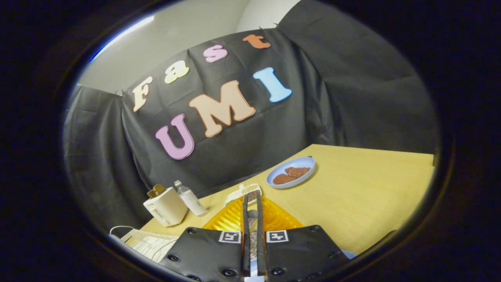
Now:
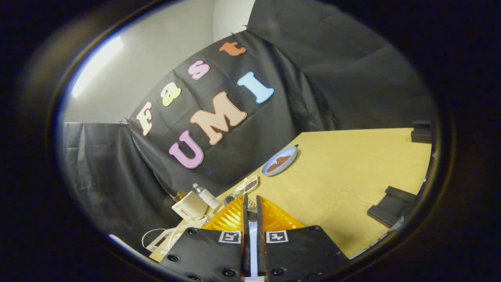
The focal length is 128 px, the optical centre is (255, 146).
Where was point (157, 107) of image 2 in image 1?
[158, 83]
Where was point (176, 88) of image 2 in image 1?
[185, 67]
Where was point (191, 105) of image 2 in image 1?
[196, 87]
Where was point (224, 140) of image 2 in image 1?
[222, 135]
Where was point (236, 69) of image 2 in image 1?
[256, 61]
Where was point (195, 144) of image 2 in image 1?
[187, 132]
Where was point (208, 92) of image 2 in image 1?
[218, 78]
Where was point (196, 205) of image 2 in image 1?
[174, 207]
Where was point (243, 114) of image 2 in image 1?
[252, 110]
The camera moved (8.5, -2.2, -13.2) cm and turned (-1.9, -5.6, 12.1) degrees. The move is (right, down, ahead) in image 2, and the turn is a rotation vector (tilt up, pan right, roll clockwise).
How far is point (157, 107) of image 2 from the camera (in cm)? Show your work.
Match in image 1: (158, 83)
Lens distortion: too large to triangulate
Estimated depth ≈ 92.4 cm
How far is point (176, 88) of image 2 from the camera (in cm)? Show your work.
Match in image 1: (185, 67)
Lens distortion: too large to triangulate
Estimated depth ≈ 91.2 cm
